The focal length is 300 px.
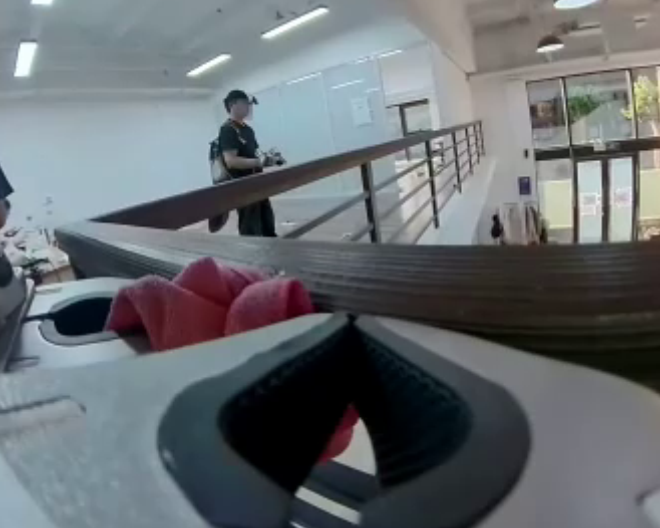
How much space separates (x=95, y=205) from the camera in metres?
4.933

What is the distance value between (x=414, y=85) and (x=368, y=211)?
4373 millimetres

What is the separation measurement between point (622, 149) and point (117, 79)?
10.910 meters

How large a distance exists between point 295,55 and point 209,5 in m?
1.835

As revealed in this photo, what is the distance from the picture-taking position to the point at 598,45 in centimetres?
378.9

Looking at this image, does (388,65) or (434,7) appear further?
(388,65)

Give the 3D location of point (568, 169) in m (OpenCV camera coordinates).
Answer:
(5.642, -1.891, 5.696)

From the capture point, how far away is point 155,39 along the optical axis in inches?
166.83

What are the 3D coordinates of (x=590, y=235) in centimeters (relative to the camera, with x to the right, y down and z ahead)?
(644.4, -29.1, 612.6)

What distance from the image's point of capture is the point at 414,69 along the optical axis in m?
4.416

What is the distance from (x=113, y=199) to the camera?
517.5 cm

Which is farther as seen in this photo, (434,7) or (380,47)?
(380,47)

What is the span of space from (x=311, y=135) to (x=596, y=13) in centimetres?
612.5

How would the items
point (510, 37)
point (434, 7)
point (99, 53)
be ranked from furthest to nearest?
point (510, 37), point (99, 53), point (434, 7)

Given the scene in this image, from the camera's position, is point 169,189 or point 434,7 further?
point 169,189

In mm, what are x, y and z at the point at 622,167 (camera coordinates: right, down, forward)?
(6852, -1753, 5046)

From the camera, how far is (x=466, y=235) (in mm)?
2767

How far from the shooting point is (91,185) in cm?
477.4

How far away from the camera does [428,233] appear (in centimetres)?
257.4

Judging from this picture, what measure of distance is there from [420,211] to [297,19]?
10.386 ft

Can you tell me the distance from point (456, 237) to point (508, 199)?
5196 millimetres

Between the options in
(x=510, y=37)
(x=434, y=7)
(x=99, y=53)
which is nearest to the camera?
(x=434, y=7)

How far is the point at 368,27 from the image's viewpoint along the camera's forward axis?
3.926 meters
